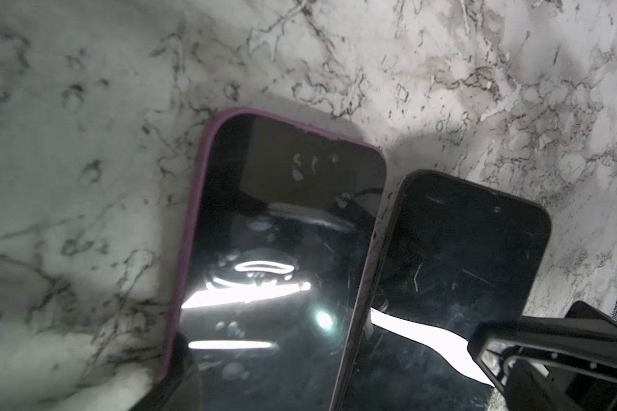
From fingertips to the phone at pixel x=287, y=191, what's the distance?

5.6 cm

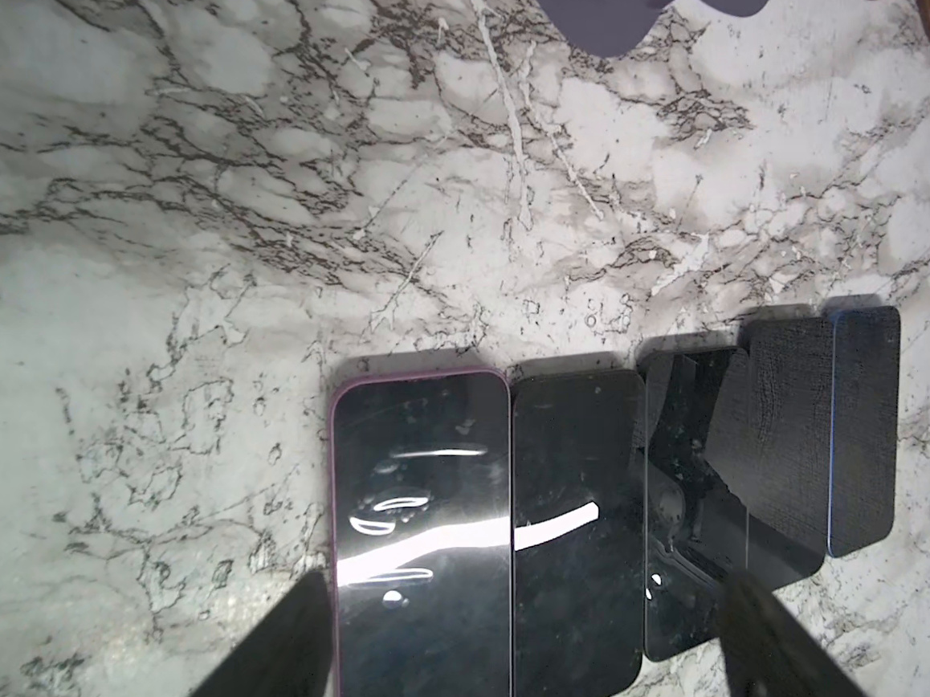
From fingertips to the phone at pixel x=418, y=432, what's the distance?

11.8 cm

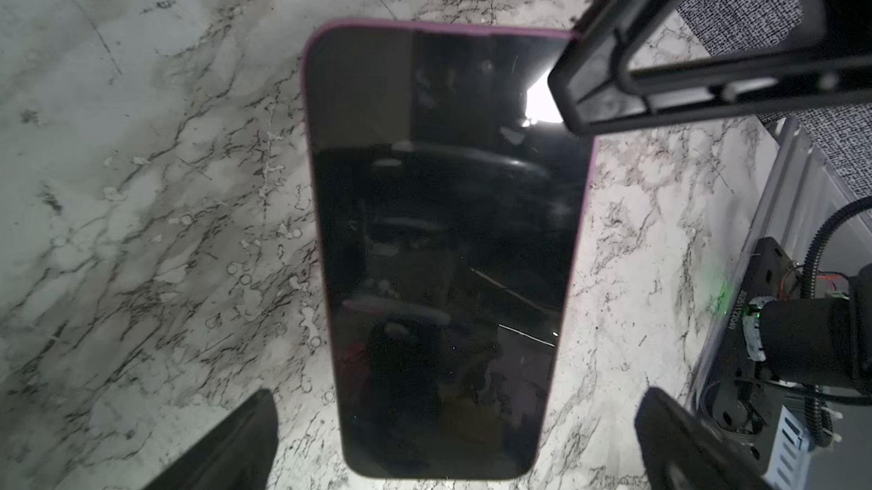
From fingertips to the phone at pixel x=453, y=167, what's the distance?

5.8 cm

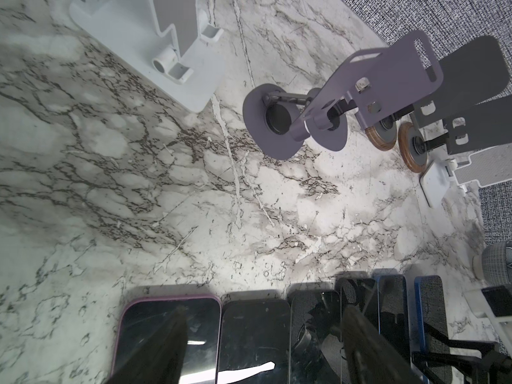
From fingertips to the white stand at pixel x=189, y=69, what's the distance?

16.9 cm

